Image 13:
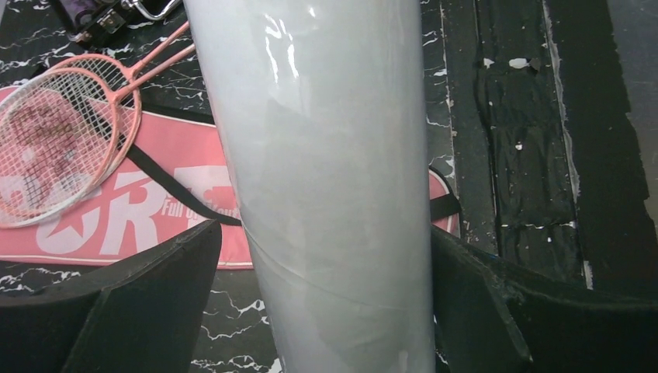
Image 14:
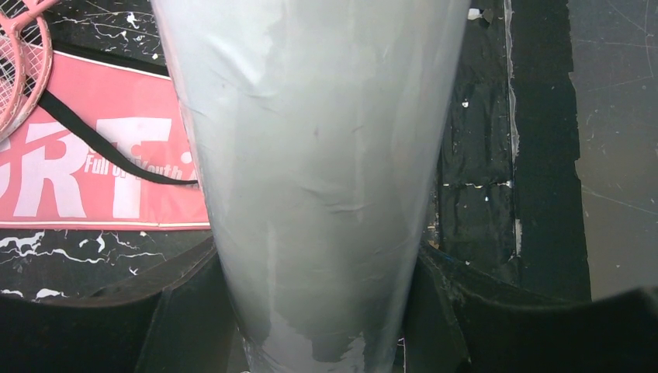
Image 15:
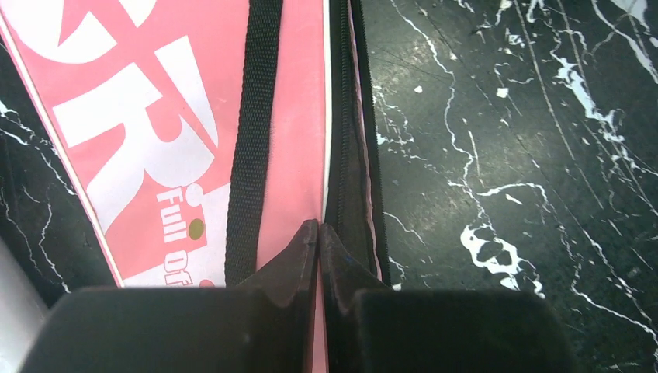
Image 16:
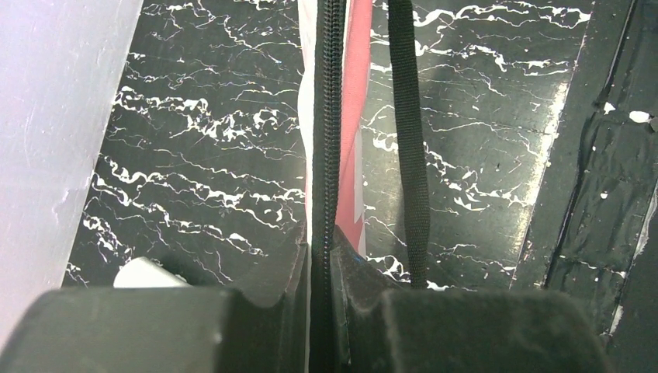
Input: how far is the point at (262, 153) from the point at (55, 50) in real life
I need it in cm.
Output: around 37.3 cm
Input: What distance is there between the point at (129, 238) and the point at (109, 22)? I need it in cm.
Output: around 38.2 cm
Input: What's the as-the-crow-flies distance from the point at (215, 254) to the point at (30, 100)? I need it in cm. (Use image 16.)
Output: around 37.2 cm
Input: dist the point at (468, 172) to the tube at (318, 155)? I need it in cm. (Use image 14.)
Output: around 28.1 cm
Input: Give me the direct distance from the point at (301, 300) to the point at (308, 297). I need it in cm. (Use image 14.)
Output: around 0.2 cm
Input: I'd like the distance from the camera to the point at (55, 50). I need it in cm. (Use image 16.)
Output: around 52.7 cm
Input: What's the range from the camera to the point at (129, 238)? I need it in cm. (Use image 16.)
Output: around 58.0 cm
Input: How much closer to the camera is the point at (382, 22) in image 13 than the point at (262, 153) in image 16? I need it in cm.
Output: 41.7 cm
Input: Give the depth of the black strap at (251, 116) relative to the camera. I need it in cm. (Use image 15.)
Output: around 17.5 cm
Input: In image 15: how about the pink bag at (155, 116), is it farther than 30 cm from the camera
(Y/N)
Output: N
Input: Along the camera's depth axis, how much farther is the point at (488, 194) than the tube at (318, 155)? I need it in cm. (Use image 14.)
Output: around 24.1 cm
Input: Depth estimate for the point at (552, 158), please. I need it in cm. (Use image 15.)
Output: around 20.0 cm
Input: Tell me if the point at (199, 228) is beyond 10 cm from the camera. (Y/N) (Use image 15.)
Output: Y
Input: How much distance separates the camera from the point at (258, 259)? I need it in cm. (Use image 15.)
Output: around 17.6 cm
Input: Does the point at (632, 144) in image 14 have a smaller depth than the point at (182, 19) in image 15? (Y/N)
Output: N
